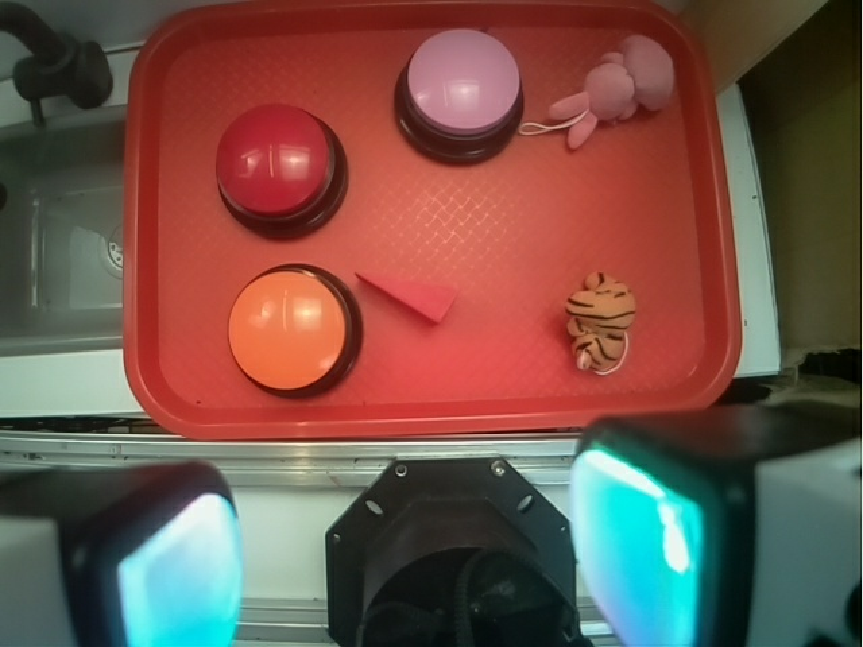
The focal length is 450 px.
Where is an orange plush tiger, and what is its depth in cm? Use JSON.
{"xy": [600, 310], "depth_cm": 25.7}
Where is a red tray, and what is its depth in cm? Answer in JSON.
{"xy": [510, 228], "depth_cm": 30.5}
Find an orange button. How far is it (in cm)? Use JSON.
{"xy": [289, 329], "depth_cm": 26.8}
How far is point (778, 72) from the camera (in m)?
0.284
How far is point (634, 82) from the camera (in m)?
0.290
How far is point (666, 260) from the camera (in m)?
0.304
